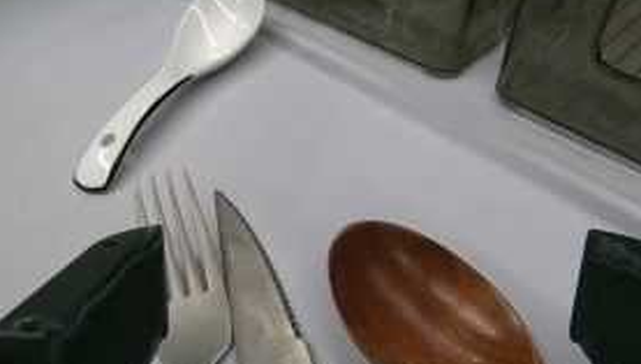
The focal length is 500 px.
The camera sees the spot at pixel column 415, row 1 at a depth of 21.9 cm.
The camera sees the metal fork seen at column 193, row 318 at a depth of 15.0 cm.
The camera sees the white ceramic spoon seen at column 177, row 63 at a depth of 23.2 cm.
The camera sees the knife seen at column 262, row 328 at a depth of 14.7 cm.
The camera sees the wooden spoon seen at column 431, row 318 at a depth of 13.5 cm.
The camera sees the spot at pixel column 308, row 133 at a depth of 21.1 cm.
